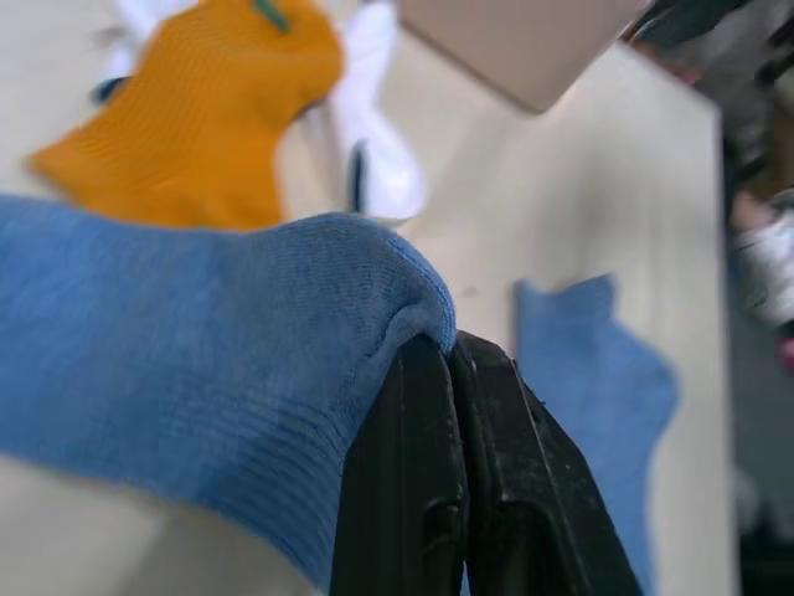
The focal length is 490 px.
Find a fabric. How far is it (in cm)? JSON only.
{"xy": [205, 369], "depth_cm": 12.1}
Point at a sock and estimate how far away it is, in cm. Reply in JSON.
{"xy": [178, 154], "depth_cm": 19.6}
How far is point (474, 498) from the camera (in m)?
0.06
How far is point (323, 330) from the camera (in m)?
0.11
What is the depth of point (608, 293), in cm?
28.0
